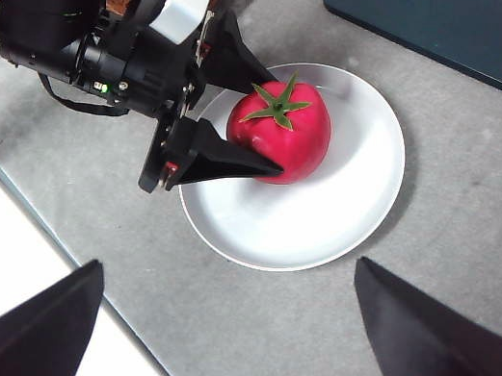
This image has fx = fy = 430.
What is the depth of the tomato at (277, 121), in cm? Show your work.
Physical span: about 7.4 cm
Edge pixels: (255, 89), (312, 171)
Span in the image = sqrt((312 - 255)^2 + (171 - 89)^2) = 100 px
Depth = focal length * physical span / span in the image = 430 * 7.4 / 100 = 31.8 cm
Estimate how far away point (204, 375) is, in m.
0.32
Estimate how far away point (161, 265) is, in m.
0.37
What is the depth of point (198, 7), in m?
0.23
